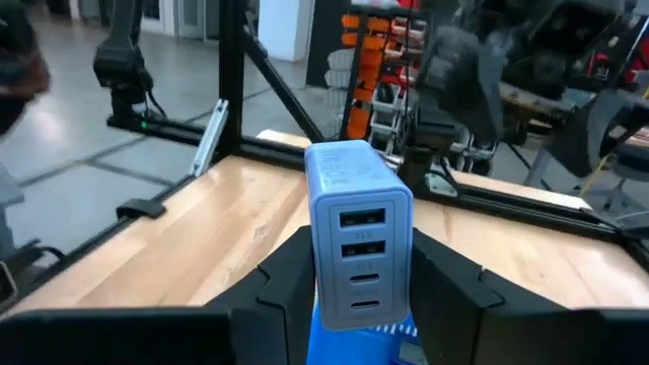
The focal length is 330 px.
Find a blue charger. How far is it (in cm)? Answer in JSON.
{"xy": [361, 202], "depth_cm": 8.2}
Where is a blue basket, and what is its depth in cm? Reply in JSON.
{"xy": [368, 346], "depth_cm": 30.2}
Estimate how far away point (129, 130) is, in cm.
67.0
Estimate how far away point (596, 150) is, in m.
0.229
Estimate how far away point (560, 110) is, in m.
0.273
